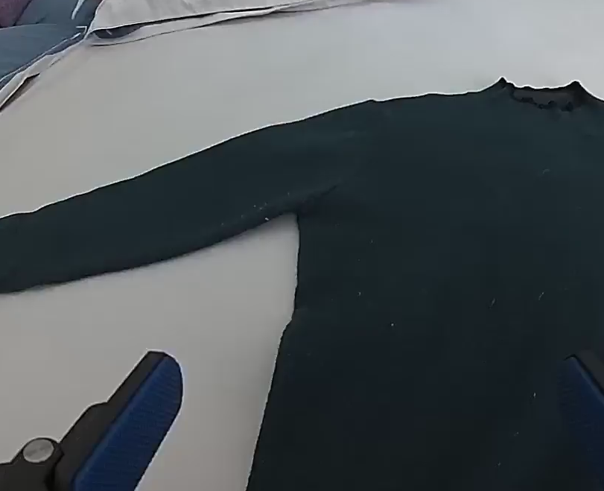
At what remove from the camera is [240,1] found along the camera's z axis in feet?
2.394

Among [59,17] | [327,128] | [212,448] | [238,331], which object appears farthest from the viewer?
[59,17]

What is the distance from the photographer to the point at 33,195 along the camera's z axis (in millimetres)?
441

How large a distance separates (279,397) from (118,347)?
0.127 metres

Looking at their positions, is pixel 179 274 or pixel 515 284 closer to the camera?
pixel 515 284

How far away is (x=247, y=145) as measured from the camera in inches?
16.92

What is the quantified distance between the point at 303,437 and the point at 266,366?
59 mm

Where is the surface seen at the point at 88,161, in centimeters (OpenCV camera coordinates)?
(-24.4, -9.0, 47.0)

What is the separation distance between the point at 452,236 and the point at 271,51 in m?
0.438

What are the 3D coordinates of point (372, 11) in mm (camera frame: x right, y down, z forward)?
(112, -406, 710)

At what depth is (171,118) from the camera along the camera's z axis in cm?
51.5

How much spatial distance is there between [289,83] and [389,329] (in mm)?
374

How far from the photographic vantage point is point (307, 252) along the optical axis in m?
0.332

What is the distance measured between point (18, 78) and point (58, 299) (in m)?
0.578

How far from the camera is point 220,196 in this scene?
382mm

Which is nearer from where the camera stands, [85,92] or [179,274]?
[179,274]

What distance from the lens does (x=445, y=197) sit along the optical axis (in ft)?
1.136

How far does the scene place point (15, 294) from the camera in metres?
0.341

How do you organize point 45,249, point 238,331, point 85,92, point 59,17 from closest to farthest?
1. point 238,331
2. point 45,249
3. point 85,92
4. point 59,17

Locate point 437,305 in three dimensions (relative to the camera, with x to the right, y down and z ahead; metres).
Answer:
(0.086, 0.039, 0.280)

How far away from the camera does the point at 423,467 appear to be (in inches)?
8.28

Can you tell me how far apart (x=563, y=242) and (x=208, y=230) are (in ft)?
0.894
